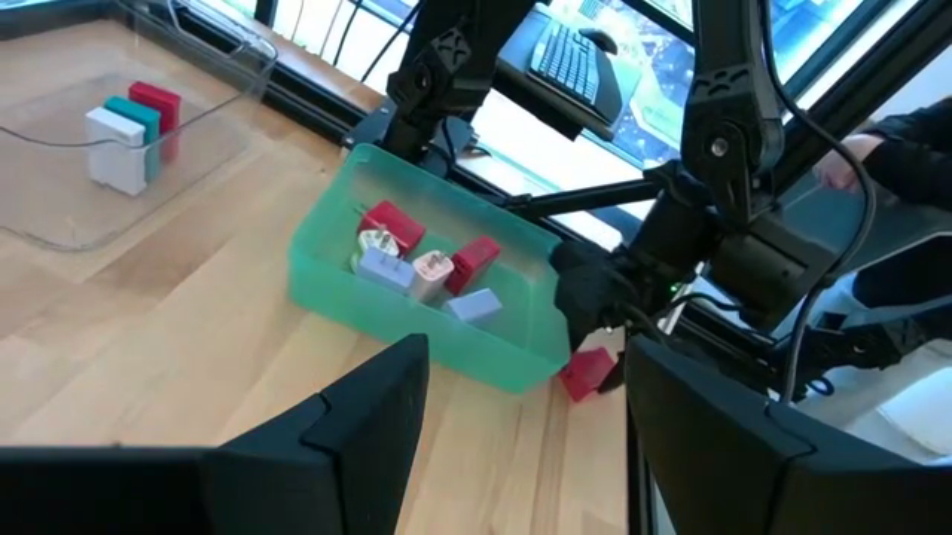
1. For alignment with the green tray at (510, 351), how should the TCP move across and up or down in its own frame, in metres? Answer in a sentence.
You'd move 0.015 m right and 0.148 m down.
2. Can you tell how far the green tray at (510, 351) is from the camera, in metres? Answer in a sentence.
The green tray sits 0.411 m from the camera.
